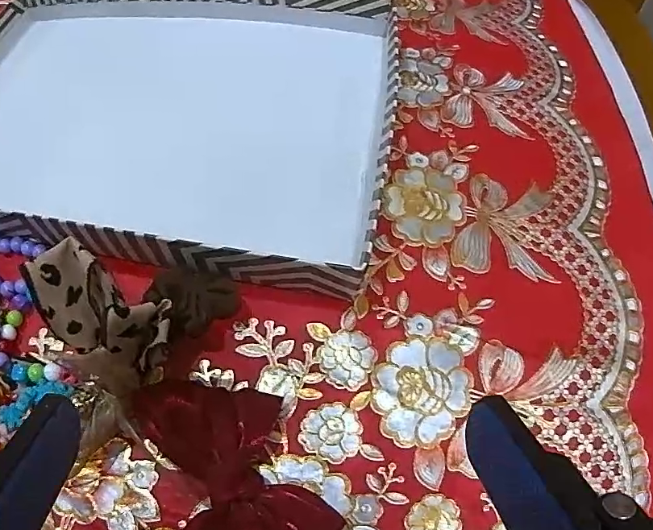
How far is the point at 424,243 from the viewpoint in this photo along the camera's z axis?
27.3cm

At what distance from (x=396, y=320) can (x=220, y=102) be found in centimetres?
18.4

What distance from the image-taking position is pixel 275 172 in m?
0.29

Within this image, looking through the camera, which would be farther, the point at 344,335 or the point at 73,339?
the point at 344,335

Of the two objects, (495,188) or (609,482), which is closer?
(609,482)

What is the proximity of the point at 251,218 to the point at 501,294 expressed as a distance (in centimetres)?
14.4

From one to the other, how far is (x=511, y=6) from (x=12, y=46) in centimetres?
46.1

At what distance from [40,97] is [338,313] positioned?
0.27 metres

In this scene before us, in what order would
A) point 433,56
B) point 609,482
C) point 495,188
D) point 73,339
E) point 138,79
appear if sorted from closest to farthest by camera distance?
point 73,339 < point 609,482 < point 495,188 < point 138,79 < point 433,56

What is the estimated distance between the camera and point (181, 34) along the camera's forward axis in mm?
349

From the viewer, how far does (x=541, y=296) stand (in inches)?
10.27

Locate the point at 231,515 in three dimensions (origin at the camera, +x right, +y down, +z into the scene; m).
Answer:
(-0.036, 0.102, 0.181)

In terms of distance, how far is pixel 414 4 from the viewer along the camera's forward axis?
389 mm

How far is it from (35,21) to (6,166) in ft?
0.61

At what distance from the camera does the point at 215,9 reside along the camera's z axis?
0.35 m

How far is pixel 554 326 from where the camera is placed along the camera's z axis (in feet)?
0.83

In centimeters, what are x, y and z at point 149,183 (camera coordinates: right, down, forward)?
(-10.5, -4.9, 28.1)

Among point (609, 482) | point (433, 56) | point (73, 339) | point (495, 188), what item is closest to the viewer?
point (73, 339)

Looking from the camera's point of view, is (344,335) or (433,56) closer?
(344,335)

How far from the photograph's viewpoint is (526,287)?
0.862 ft

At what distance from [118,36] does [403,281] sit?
29.8 centimetres

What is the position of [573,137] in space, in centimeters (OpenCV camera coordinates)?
(18.2, -9.1, 32.1)

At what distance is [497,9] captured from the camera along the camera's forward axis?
395 millimetres
